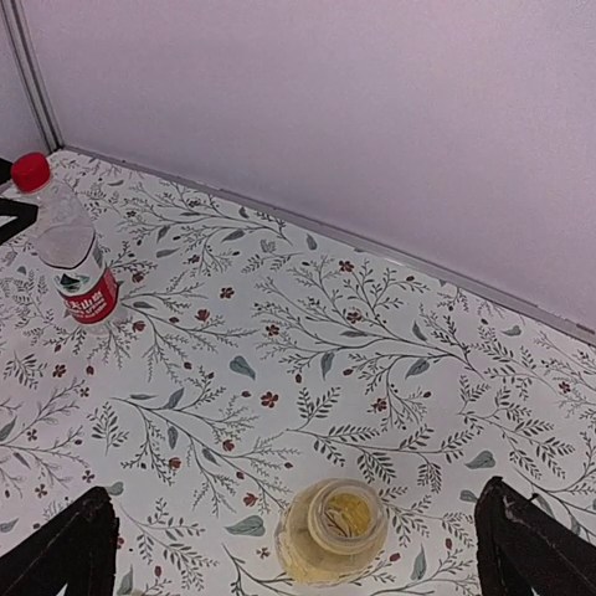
Which side should the gripper move toward to decrease its distance from the red-and-white label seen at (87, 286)? Answer in JSON. Answer: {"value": "left"}
How should the gripper move laterally to back off from the red cap seen at (30, 170): to the right or to the left? Answer in JSON. Answer: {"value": "right"}
Quick question: up or down in the image to get the gripper closer to the red cap seen at (30, 170)? Answer in JSON. Answer: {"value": "up"}
Relative to the red-and-white label, is the red cap seen at (30, 170) up or down in the image? Answer in JSON. Answer: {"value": "up"}
